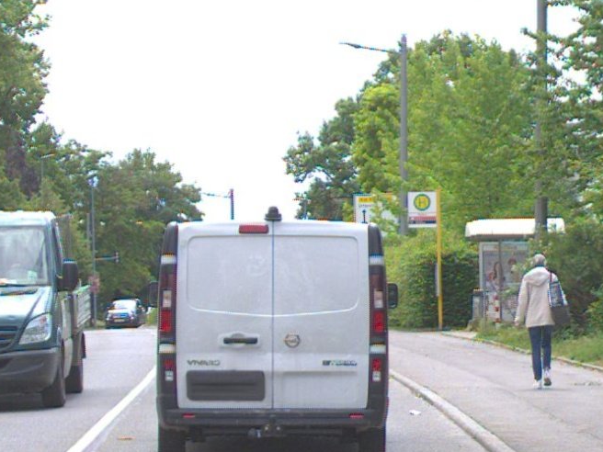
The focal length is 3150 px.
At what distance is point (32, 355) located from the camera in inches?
1397

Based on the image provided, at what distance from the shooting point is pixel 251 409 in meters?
24.2

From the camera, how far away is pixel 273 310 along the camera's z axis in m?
24.2

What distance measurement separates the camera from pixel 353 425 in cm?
2406

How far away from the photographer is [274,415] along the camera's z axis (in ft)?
79.2

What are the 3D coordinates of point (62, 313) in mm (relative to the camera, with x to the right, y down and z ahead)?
(-2703, 982, 35654)

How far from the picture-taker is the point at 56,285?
36.2m

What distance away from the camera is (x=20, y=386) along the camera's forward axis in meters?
35.6

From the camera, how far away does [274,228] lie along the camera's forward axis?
24.3 metres

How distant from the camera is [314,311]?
2418 cm
